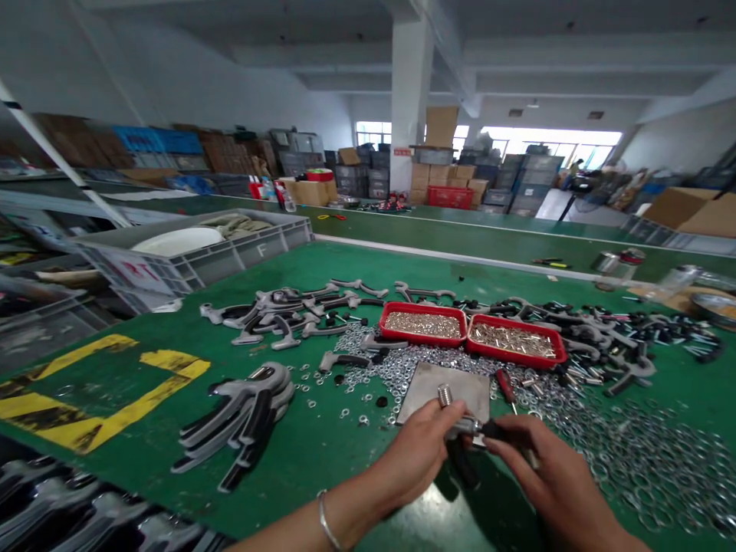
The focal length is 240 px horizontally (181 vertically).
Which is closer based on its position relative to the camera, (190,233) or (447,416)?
(447,416)

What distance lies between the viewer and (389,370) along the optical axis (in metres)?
0.478

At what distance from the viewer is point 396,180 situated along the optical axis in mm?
4572

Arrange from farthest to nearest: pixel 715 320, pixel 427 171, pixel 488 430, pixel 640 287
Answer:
pixel 427 171, pixel 640 287, pixel 715 320, pixel 488 430

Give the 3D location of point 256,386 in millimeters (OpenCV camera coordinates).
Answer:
(-166, 229, 397)

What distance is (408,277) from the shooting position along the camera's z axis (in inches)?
33.28

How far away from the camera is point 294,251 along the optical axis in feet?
3.637

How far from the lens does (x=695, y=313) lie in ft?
1.855

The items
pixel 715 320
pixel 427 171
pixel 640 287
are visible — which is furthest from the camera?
pixel 427 171

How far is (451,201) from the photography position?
3380 mm

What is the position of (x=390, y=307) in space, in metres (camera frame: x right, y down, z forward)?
(0.061, 0.106, 0.598)

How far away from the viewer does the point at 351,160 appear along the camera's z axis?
4.319 metres

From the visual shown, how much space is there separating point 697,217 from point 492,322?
1718mm

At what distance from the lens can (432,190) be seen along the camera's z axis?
3.287 m

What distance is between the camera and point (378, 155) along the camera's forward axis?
22.934 ft

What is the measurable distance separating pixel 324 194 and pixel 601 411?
6.908ft

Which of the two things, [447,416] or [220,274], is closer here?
[447,416]

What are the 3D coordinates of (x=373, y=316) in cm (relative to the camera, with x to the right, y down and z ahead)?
(2.1, 14.7, 65.3)

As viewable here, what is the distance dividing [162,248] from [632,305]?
1627mm

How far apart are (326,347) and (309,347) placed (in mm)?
38

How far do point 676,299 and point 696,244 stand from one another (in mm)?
963

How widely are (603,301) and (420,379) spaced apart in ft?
2.392
